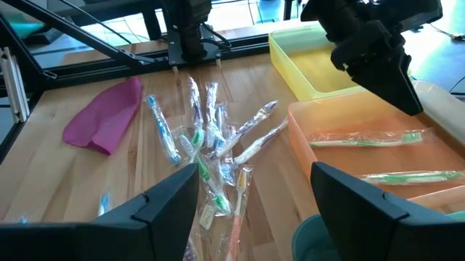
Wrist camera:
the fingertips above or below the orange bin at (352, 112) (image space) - Below.
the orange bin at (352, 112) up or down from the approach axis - Down.
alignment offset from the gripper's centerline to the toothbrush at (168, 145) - Left: 12.5 cm and down: 10.5 cm.
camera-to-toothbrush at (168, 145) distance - 39.0 cm.
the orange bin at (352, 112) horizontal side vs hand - Right.
